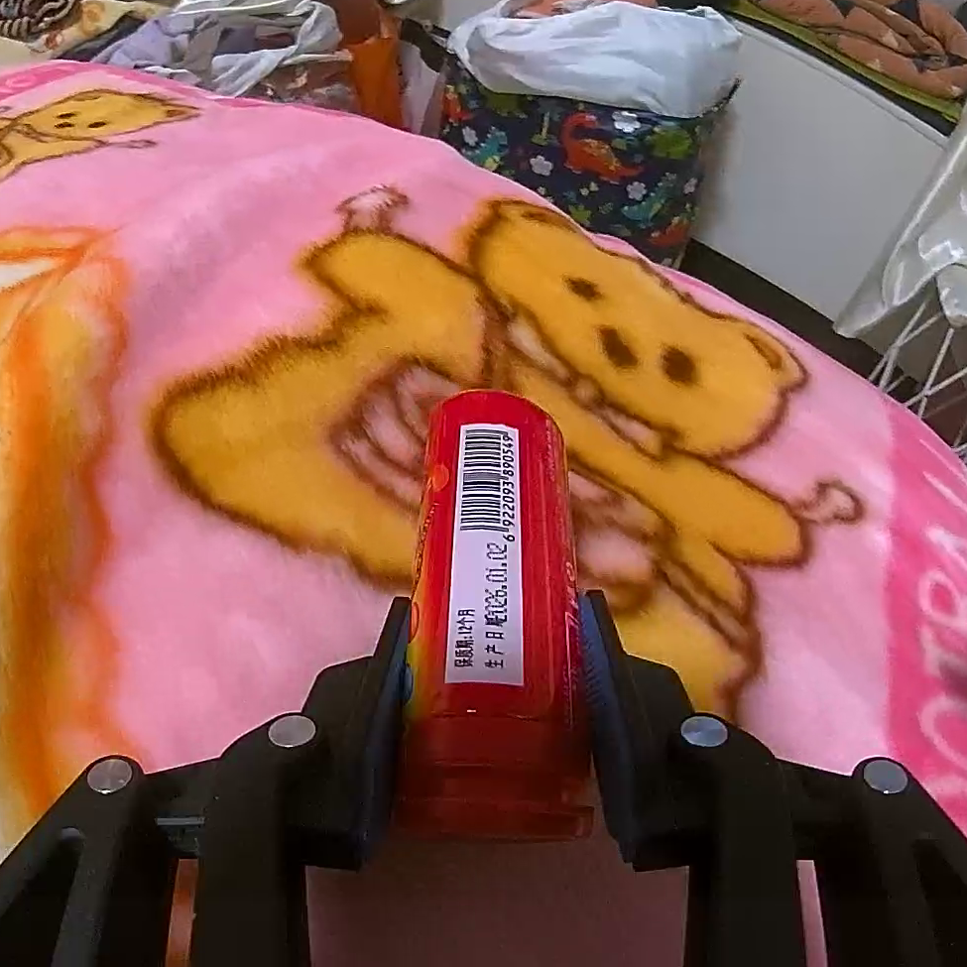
| the red can near 499,735 distance from viewpoint | 8.6 cm |
| farther from camera (the dinosaur-print hamper near 626,171 vs the blanket near 74,372) | the dinosaur-print hamper |
| the red can near 499,735 span across | 2.8 cm |
